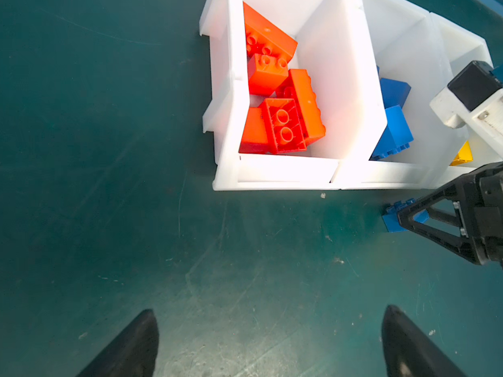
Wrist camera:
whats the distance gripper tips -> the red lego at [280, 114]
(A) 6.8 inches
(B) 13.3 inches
A
